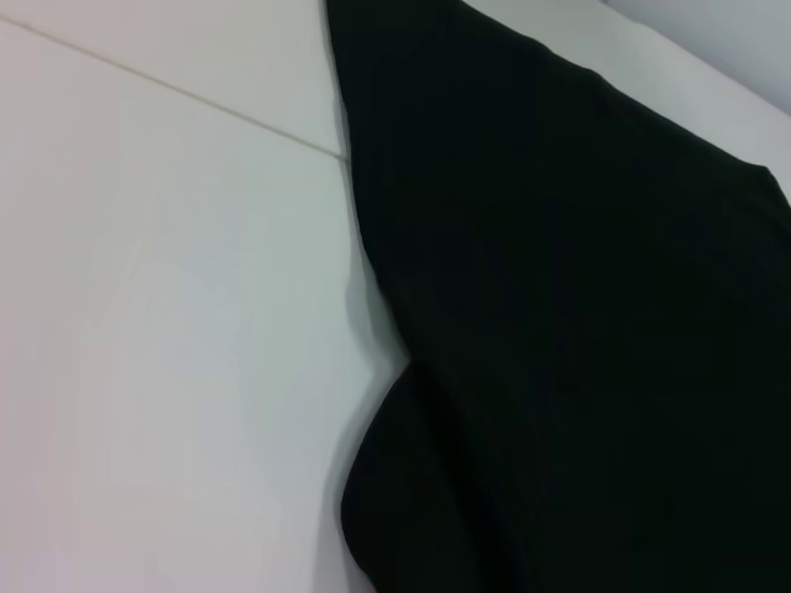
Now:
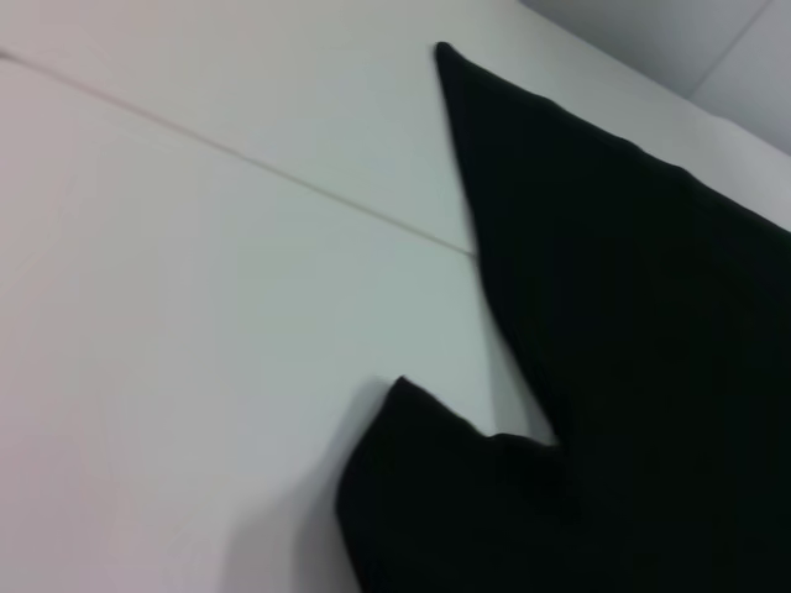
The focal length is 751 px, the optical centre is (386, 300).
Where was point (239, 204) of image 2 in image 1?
[38, 92]
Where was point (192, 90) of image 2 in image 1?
out of view
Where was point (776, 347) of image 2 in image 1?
[682, 259]
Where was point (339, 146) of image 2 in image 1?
[184, 30]
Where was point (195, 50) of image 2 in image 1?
out of view
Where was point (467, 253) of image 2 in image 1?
[338, 156]
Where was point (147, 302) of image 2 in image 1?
out of view
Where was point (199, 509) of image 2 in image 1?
out of view
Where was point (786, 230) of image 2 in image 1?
[701, 139]
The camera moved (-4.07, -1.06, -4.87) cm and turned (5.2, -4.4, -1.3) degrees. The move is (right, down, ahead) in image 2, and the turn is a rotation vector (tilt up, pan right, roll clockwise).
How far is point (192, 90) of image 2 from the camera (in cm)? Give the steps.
Match in image 1: out of view, so can't triangulate
Depth by eye ~ 41.4 cm
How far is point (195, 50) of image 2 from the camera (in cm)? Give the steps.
Match in image 1: out of view, so can't triangulate
Depth by eye ~ 44.7 cm
